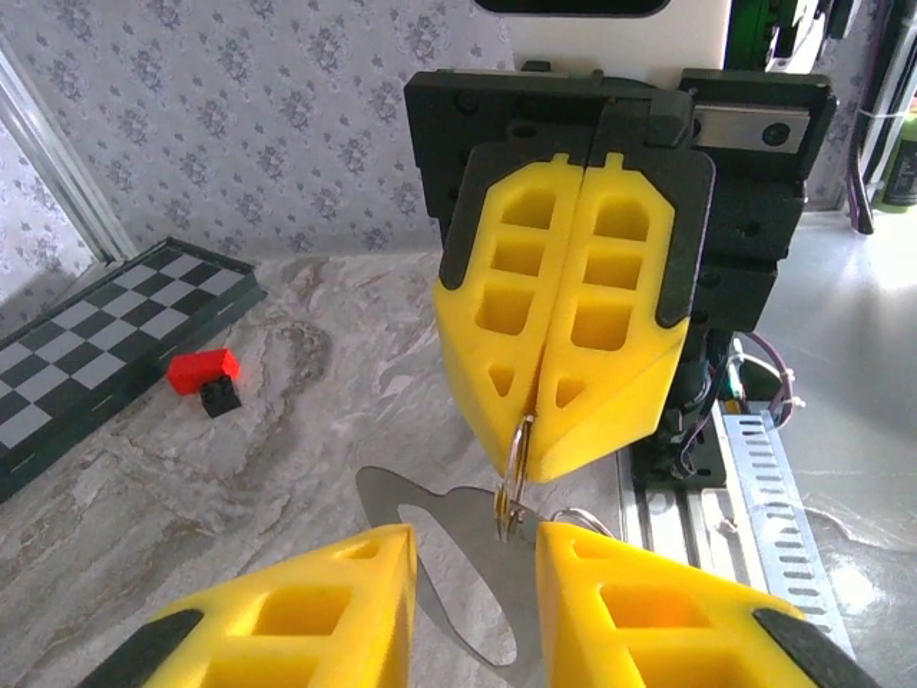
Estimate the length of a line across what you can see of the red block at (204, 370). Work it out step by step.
True size ≈ 7.0 cm
Endpoints: (167, 378), (238, 364)
Apparent size = √((238 - 167)² + (378 - 364)²) = 72 px
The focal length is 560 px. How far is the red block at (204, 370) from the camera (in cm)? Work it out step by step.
Distance = focal length · true size / apparent size = 560 · 7.0 / 72 = 54.4 cm
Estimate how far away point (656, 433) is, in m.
0.45
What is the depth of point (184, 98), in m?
0.70
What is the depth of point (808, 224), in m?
0.66
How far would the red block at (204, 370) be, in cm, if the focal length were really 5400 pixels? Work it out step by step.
Distance = focal length · true size / apparent size = 5400 · 7.0 / 72 = 525.0 cm
